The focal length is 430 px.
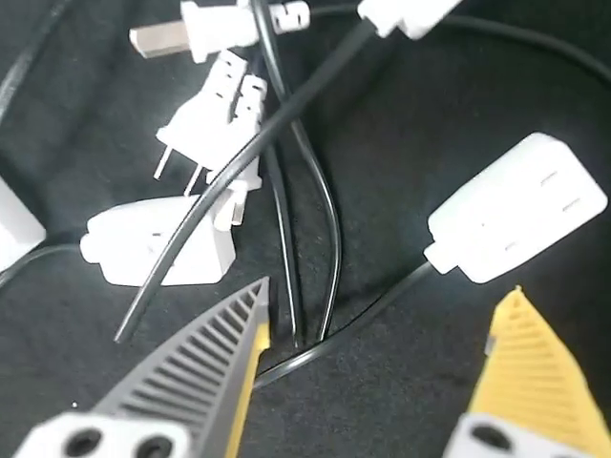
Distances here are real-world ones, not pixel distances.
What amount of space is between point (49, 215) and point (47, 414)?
104 mm

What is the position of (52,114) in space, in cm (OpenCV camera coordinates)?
(-9.2, -4.1, 16.5)

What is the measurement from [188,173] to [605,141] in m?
0.150

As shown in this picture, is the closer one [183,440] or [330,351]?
[183,440]

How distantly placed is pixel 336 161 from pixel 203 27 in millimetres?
64

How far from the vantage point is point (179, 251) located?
0.473 feet

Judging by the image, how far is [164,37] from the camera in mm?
125

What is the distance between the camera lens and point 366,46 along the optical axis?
0.148 m

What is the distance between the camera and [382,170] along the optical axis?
16.1 centimetres

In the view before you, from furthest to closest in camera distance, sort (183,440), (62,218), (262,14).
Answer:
1. (62,218)
2. (262,14)
3. (183,440)

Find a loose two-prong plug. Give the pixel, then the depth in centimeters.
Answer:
[205,130], 14.8 centimeters

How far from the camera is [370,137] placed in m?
0.157

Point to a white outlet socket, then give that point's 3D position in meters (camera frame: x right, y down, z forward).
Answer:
[521, 223], at (0.074, 0.000, 0.143)

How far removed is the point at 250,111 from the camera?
0.147 m

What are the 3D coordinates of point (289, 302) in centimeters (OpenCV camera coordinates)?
(-0.2, 3.3, 18.0)

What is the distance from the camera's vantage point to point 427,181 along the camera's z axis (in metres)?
0.161

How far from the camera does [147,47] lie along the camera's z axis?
0.406 ft
